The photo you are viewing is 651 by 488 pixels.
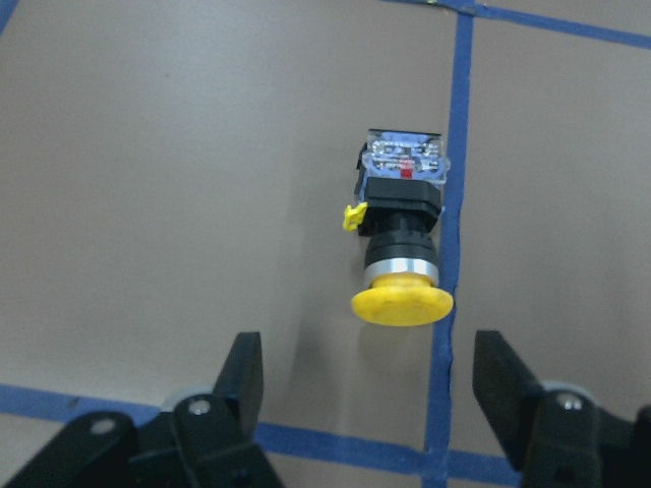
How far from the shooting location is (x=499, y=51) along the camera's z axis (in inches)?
10.57

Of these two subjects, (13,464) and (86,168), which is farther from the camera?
(86,168)

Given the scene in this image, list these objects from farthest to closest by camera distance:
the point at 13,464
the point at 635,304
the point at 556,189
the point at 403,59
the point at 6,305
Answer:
the point at 403,59
the point at 556,189
the point at 635,304
the point at 6,305
the point at 13,464

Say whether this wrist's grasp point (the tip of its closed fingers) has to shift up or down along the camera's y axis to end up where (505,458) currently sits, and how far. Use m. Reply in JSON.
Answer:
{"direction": "down", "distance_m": 0.047}

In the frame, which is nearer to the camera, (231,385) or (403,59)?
(231,385)

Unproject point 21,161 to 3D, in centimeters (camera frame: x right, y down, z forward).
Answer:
(-14.4, -3.8, 21.9)

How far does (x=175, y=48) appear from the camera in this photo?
25.0 cm

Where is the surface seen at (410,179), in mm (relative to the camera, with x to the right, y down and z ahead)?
(31, -26, 195)

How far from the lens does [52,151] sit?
22.1cm

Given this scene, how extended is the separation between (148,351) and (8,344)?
5.4 centimetres

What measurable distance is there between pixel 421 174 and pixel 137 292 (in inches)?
5.07

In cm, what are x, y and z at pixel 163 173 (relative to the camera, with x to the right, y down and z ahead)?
(-8.0, -3.2, 22.2)

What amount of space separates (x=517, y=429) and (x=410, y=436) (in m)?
0.076

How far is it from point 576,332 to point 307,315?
11.9 cm

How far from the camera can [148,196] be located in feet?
0.713

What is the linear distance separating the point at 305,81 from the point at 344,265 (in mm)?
103

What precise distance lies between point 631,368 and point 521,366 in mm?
112

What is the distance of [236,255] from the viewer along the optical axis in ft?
0.689

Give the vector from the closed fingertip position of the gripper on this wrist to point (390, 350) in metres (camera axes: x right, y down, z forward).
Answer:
(0.012, 0.007, 0.041)

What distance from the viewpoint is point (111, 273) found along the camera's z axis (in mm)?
202

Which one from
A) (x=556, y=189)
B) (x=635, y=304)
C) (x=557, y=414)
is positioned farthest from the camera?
(x=556, y=189)

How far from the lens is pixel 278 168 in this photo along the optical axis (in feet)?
0.751

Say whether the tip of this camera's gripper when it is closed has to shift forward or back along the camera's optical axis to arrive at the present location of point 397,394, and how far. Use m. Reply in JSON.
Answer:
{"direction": "forward", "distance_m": 0.034}

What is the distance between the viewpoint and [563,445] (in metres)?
0.089

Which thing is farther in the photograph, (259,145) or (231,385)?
(259,145)

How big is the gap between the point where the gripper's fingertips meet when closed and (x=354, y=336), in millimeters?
42

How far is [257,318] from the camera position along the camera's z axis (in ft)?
0.657
